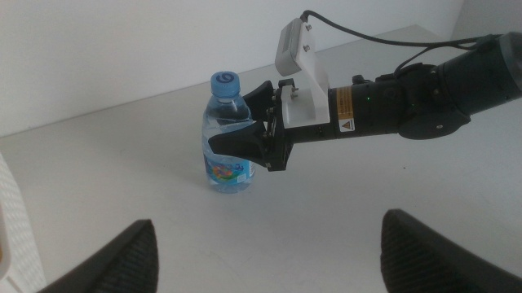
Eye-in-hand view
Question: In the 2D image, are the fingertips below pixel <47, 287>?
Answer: No.

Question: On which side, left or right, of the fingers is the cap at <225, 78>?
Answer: Relative to the end effector, the cap at <225, 78> falls on the left.

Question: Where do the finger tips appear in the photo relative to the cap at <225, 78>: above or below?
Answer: The finger tips appear below the cap at <225, 78> in the photo.

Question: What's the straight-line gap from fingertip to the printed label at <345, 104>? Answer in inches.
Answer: The distance from the fingertips to the printed label at <345, 104> is 9.8 in.

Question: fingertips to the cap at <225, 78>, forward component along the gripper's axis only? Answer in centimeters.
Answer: The gripper's remaining advance to be level with the cap at <225, 78> is 29.1 cm.

